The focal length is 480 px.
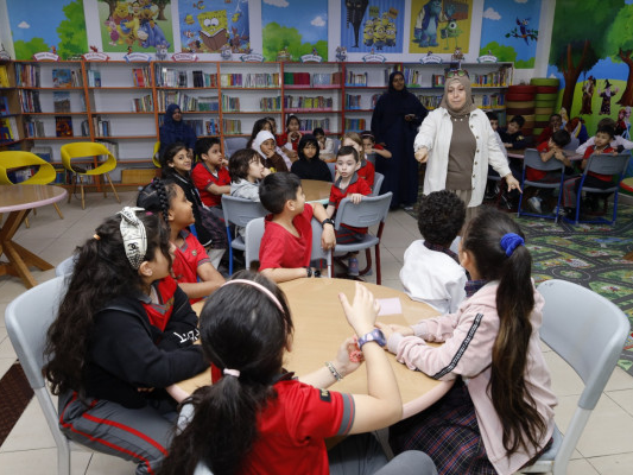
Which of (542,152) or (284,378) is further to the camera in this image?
(542,152)

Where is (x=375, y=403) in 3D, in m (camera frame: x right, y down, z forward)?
(0.13, 0.37, 1.07)

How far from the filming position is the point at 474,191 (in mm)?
3554

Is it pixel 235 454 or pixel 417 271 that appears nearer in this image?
pixel 235 454

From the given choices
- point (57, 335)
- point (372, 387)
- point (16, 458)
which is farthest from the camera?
point (16, 458)

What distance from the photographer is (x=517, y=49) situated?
808 cm

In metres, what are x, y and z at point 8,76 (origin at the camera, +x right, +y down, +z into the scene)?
(-4.38, -2.29, 6.84)

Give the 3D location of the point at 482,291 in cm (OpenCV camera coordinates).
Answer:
(46, 15, 134)

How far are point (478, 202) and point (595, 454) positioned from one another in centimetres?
192

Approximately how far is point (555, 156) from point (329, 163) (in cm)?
264

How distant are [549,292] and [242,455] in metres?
1.27

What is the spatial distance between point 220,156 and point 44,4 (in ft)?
16.4

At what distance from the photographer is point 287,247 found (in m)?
2.42

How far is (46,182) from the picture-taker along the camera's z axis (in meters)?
5.73

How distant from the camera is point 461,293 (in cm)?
199

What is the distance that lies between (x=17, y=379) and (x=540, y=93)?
7765 mm

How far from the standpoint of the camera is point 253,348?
3.03 ft

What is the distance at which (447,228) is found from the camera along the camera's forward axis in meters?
2.08

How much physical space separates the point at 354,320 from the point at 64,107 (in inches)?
299

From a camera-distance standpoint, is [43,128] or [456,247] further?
[43,128]

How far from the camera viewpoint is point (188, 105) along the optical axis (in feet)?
24.2

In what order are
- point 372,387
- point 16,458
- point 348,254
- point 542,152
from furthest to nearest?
1. point 542,152
2. point 348,254
3. point 16,458
4. point 372,387

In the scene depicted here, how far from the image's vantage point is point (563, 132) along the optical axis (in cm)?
589
